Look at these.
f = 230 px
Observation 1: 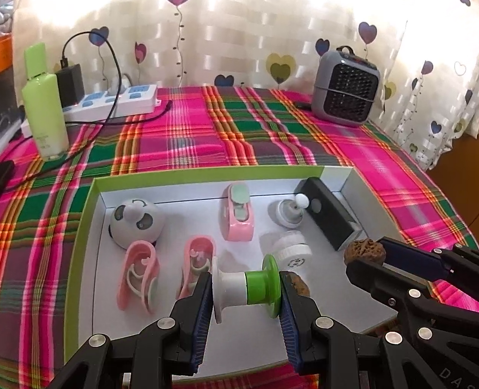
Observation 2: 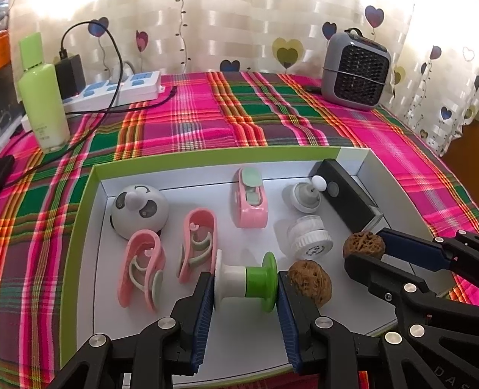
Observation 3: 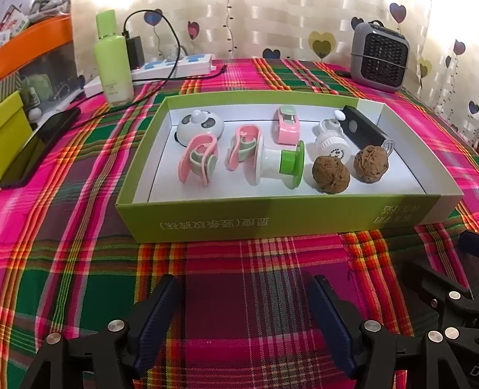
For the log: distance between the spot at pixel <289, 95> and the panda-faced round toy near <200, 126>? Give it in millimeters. It's about 93 mm.
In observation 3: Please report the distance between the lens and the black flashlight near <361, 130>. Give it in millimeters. I'd estimate 196 mm.
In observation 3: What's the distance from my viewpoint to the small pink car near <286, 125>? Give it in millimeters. I'd say 191 mm.
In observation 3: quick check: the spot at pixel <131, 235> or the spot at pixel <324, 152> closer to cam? Going with the spot at pixel <131, 235>.
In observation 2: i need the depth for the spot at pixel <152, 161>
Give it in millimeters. Roughly 159 mm.
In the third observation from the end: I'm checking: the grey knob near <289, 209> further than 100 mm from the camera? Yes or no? Yes.
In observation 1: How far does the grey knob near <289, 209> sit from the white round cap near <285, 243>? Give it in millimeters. Around 37 mm, point to point.
